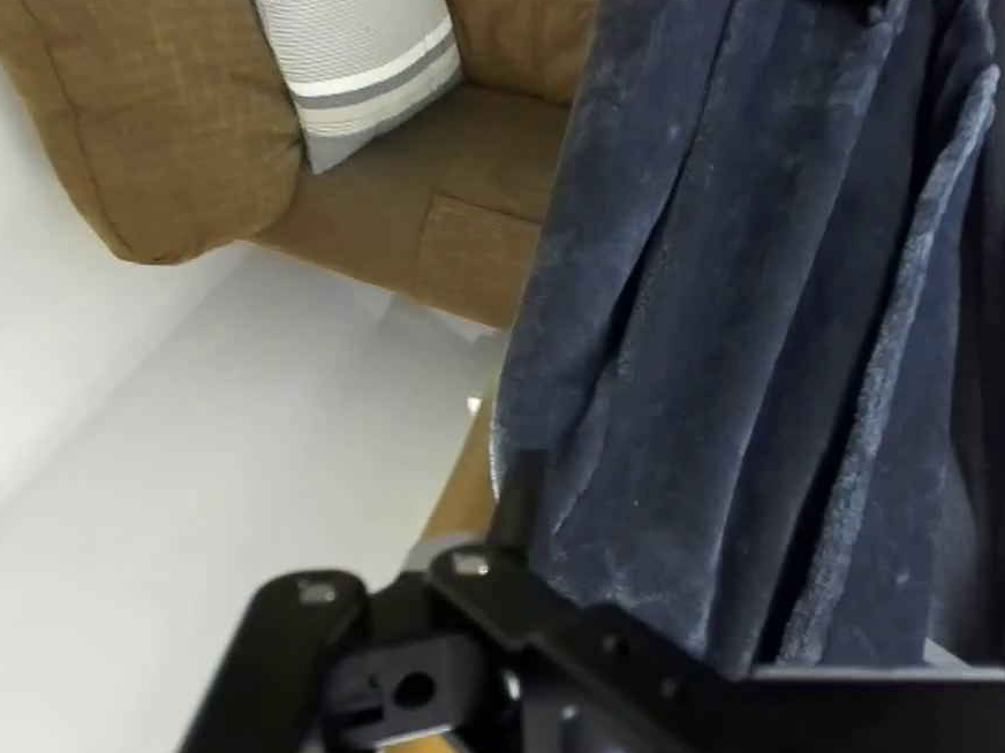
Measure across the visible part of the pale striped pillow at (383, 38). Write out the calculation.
True size ≈ 26.6 cm
Endpoints: (281, 74), (450, 16)
Apparent size = √((450 − 281)² + (74 − 16)²) = 179 px
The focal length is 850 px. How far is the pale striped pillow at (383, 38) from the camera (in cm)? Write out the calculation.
Distance = focal length × true size / apparent size = 850 × 26.6 / 179 = 126.3 cm
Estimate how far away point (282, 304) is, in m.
1.753
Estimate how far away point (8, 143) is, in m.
1.236
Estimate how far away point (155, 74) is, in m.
1.110
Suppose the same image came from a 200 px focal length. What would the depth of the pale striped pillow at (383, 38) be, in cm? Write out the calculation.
Distance = focal length × true size / apparent size = 200 × 26.6 / 179 = 29.7 cm
